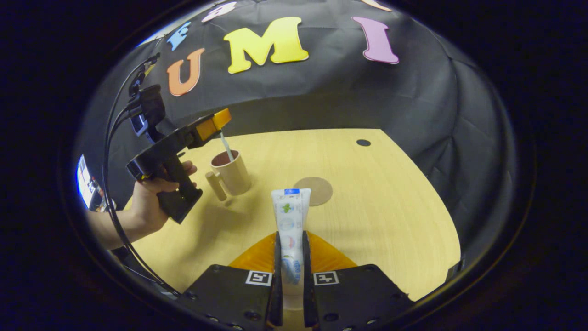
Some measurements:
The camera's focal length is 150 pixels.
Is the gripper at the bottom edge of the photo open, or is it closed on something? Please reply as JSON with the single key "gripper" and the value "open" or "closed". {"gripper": "closed"}
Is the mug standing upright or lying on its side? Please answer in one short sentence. The mug is standing upright.
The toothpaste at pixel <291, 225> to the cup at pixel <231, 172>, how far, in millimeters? 200mm
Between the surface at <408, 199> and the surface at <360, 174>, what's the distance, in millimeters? 142mm
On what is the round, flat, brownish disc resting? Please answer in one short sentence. The disc is resting on the light wooden table.
